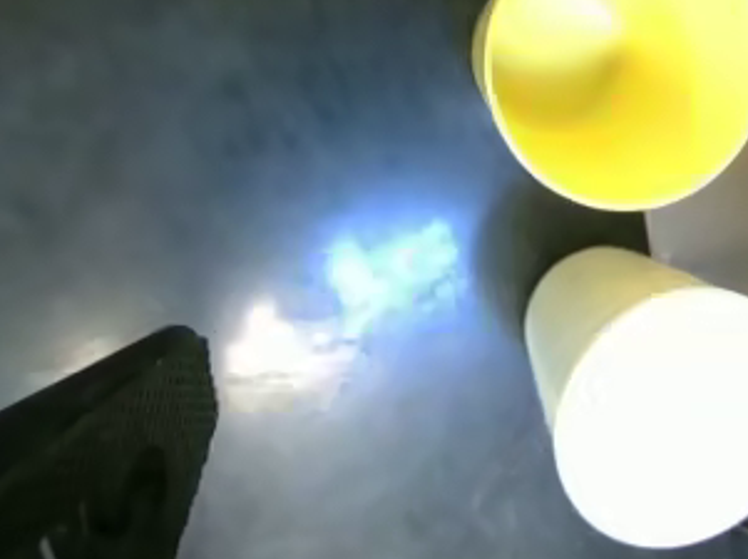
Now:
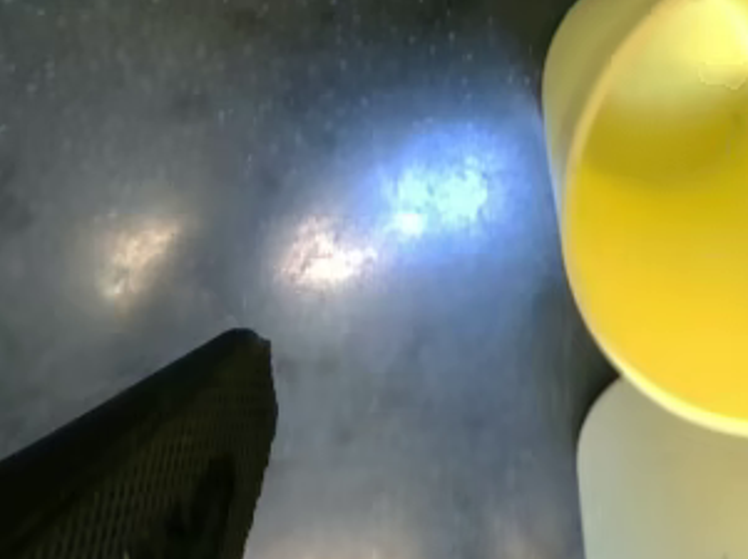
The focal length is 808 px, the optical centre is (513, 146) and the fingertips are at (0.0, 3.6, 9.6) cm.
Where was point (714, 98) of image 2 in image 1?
[588, 59]
